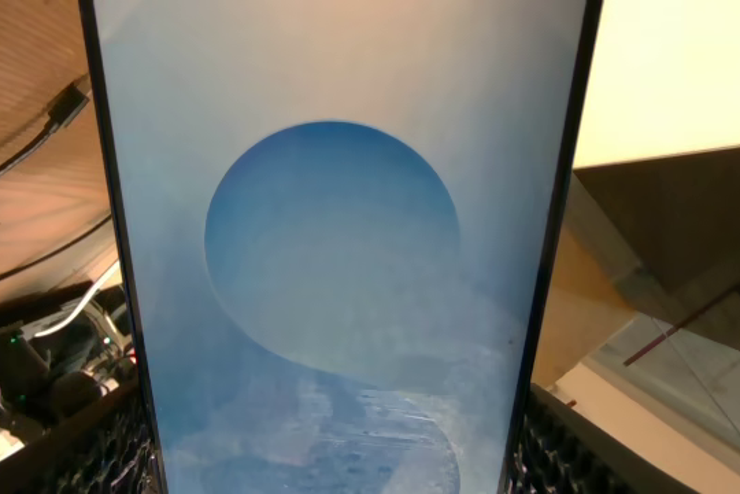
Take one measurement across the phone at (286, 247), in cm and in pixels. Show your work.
Real size ≈ 7.2 cm
Opposite edges: (119, 247), (554, 247)
Apparent size = 554 - 119 = 435 px
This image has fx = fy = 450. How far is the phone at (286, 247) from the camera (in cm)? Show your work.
Depth = focal length · real size / apparent size = 450 · 7.2 / 435 = 7.4 cm
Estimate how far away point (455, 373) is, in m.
0.08
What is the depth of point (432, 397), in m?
0.08
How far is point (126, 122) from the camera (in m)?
0.07
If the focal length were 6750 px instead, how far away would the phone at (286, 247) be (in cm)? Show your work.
Depth = focal length · real size / apparent size = 6750 · 7.2 / 435 = 111.7 cm
